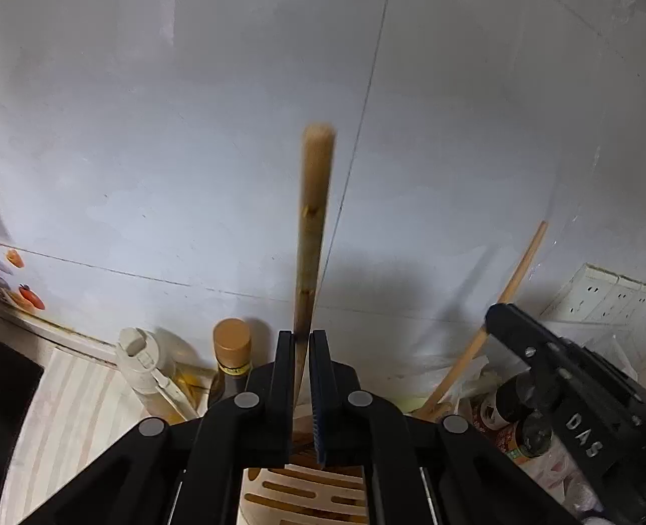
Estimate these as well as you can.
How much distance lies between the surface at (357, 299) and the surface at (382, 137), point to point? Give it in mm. 149 millimetres
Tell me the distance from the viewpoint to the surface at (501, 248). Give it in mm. 226 millimetres
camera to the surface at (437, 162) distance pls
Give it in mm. 179 millimetres
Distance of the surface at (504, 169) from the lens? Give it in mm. 177 millimetres
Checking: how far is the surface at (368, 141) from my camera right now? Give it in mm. 172 millimetres
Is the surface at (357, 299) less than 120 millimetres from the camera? no
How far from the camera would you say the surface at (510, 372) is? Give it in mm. 368 millimetres
